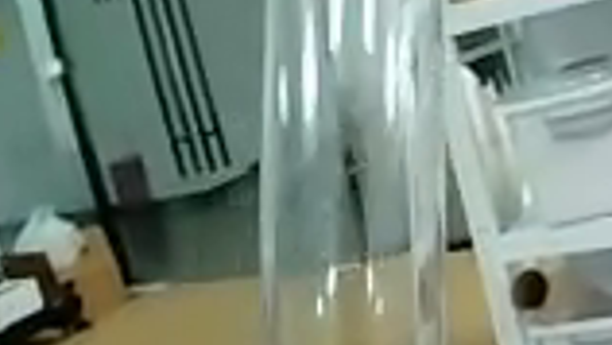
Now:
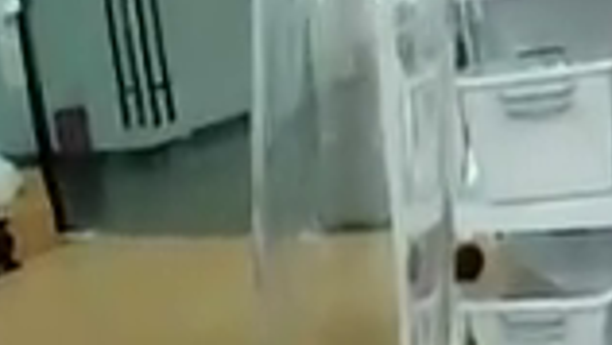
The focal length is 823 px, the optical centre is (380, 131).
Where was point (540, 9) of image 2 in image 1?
[577, 24]
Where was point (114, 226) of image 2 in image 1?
[180, 275]
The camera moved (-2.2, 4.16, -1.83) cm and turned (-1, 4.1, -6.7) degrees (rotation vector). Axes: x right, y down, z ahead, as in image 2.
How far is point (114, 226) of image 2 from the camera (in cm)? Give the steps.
In image 1: (180, 275)
Lens distortion: too large to triangulate
Depth by eye ≈ 401.1 cm
